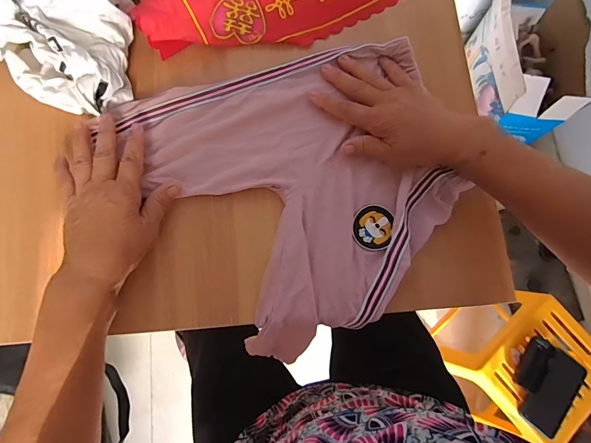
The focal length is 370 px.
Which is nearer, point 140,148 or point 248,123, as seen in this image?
point 140,148

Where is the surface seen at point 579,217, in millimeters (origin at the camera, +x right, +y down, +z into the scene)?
(241, -3, 310)

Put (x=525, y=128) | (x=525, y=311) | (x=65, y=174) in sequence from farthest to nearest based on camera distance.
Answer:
(x=525, y=128) > (x=525, y=311) > (x=65, y=174)

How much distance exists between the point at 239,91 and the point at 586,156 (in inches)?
45.69

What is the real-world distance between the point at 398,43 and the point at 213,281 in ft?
1.080

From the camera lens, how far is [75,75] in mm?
369

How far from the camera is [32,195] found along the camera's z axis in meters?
0.380

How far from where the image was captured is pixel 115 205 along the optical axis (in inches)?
13.08

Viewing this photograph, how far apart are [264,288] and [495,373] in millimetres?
633

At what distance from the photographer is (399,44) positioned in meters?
0.408

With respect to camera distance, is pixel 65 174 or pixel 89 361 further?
pixel 65 174

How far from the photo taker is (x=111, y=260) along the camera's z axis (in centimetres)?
31.7

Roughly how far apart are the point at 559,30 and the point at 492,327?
2.906 feet

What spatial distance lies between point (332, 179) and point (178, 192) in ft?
0.523

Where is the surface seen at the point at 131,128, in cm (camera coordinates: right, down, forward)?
(-16.9, -9.6, 37.6)

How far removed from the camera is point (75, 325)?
294 mm

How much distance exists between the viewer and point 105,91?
1.216ft

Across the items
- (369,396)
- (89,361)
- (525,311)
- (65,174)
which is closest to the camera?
(89,361)

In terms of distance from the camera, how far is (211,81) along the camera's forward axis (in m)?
0.423

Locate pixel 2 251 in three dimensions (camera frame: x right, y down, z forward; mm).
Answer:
(-293, 30, 364)

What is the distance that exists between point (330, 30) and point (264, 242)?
26.8 centimetres

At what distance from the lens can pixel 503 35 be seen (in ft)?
3.114

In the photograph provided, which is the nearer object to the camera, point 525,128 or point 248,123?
point 248,123
